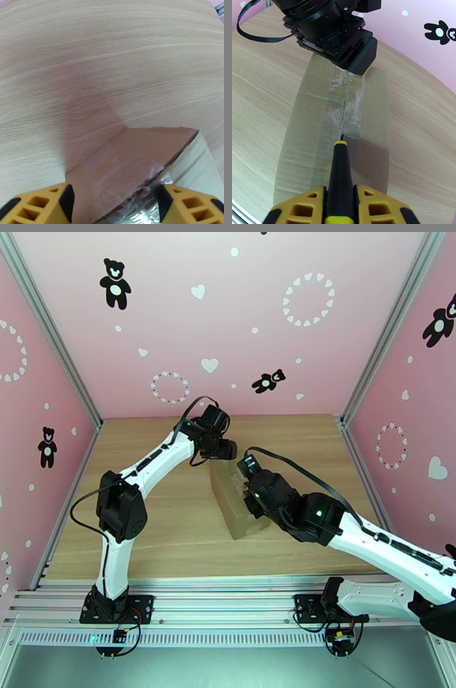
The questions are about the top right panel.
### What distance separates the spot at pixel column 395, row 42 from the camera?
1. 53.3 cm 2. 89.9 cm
1. 53.3 cm

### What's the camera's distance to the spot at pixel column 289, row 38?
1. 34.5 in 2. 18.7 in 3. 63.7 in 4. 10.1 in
2. 18.7 in

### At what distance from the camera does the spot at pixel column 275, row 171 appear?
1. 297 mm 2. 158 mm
1. 297 mm

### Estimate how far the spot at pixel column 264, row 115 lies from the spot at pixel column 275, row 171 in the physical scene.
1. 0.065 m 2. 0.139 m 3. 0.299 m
2. 0.139 m

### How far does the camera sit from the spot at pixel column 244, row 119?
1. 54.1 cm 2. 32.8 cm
2. 32.8 cm

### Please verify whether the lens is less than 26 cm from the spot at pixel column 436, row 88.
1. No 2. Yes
1. No

